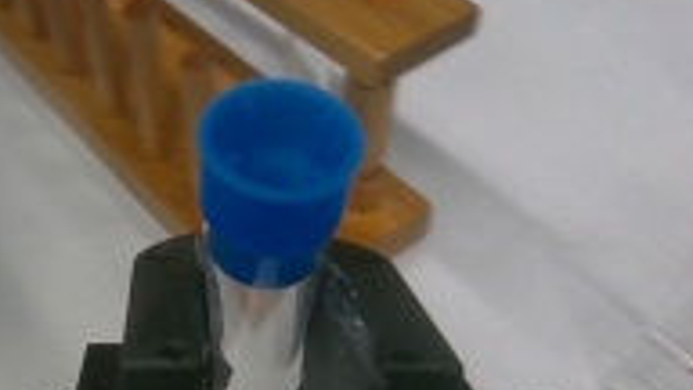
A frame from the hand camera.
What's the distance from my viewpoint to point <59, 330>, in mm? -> 230 millimeters.
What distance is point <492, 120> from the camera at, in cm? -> 31.5 centimeters.
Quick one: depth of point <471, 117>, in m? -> 0.315 meters.
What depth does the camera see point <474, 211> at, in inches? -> 11.1 inches.
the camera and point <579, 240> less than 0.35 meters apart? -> Yes.
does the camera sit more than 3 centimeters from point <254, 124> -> Yes.
